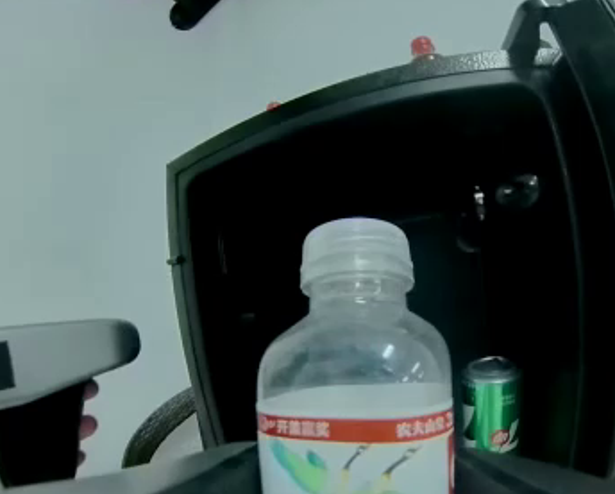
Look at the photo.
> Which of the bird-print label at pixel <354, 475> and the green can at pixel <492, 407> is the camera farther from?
green can
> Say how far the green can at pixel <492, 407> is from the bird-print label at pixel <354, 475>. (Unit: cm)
23.4
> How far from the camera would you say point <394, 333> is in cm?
6.8
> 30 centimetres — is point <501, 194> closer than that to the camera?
Yes
